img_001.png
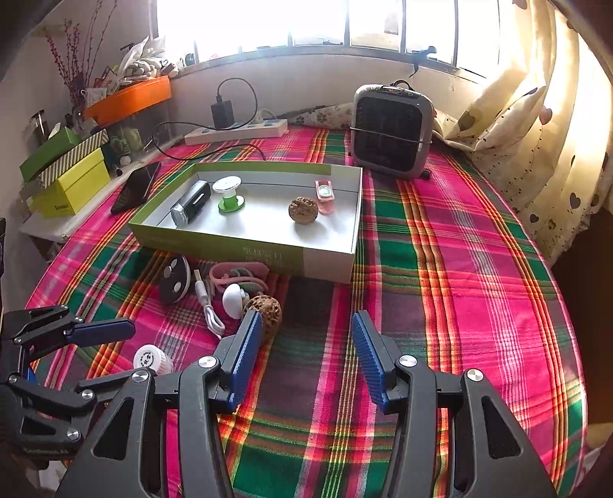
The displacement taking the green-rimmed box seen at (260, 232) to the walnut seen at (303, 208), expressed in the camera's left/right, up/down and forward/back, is 4.4 centimeters right, 2.3 centimeters up and 0.9 centimeters back.
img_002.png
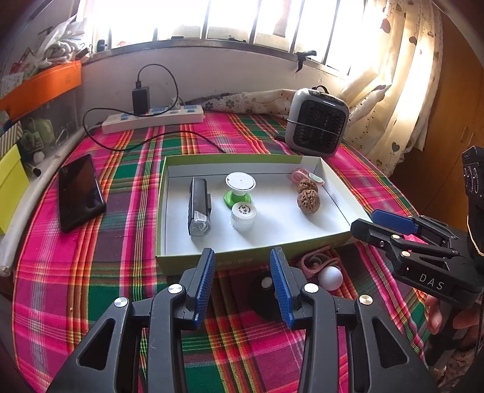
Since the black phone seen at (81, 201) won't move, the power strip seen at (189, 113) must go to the left in the image to meet it.
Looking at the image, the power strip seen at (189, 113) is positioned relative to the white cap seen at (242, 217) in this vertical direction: up.
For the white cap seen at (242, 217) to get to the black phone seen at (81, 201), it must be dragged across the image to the left.
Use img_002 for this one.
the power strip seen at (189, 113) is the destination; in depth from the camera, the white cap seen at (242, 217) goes farther
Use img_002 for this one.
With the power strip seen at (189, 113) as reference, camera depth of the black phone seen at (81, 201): closer.
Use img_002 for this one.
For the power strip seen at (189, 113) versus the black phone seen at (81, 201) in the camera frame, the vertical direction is up.
